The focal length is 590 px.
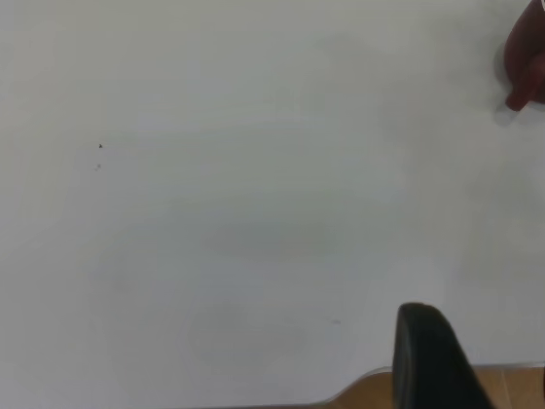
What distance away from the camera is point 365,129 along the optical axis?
0.559 metres

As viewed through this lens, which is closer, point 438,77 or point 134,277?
point 134,277

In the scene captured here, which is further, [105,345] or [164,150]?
[164,150]

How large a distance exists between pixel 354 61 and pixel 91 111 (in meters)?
0.259

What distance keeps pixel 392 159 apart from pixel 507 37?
18.7 centimetres

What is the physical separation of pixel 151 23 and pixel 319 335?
358 mm

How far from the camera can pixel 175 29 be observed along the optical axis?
60.9 cm

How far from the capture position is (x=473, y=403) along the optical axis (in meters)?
0.086

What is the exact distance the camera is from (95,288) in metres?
0.492

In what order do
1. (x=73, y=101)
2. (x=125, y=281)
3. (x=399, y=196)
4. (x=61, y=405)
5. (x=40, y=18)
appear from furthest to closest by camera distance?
(x=40, y=18) > (x=73, y=101) > (x=399, y=196) > (x=125, y=281) > (x=61, y=405)

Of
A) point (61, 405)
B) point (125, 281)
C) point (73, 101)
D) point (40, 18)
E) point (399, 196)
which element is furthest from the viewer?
point (40, 18)

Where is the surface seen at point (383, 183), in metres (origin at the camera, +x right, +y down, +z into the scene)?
(0.100, -0.019, 0.535)

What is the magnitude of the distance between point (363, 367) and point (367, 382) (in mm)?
54

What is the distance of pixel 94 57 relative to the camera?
0.593 meters

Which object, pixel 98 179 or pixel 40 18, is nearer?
pixel 98 179

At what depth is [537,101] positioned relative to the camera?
57.1cm

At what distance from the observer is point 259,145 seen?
55.1cm

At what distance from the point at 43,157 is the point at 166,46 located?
0.164 m

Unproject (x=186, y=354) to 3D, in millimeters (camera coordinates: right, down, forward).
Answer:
(-68, 119, 469)

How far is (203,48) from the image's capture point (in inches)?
23.59

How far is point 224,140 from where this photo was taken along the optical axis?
553 millimetres

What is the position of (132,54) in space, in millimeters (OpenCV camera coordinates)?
(-139, -150, 596)

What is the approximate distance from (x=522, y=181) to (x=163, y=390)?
355mm
